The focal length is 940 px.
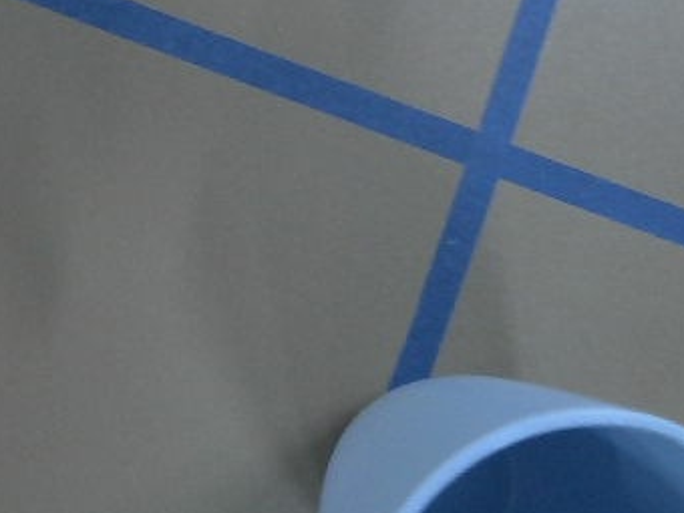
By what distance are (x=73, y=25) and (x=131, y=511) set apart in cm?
12.8

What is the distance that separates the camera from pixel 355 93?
0.824 ft

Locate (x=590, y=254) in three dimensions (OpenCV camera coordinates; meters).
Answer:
(0.068, -0.001, 0.262)

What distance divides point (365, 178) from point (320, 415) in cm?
6.4

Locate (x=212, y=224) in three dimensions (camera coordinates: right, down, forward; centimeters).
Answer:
(-3.4, -0.9, 24.7)

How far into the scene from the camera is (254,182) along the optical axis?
24.8 centimetres

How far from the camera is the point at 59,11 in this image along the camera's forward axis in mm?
239

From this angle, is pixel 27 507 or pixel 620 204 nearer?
pixel 27 507

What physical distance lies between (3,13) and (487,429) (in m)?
0.166

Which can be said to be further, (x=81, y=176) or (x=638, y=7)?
(x=638, y=7)

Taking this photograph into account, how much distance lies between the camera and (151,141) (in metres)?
0.244

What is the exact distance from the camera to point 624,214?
0.263 m

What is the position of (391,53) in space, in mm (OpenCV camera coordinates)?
(13, -55, 252)

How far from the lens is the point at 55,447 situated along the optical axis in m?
0.243

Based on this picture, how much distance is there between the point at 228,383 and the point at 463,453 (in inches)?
4.30

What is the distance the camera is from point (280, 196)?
249 mm

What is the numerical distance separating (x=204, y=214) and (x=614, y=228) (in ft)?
0.371

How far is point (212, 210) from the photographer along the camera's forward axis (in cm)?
24.6

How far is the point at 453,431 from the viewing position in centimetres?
16.5

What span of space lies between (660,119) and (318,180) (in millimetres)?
98
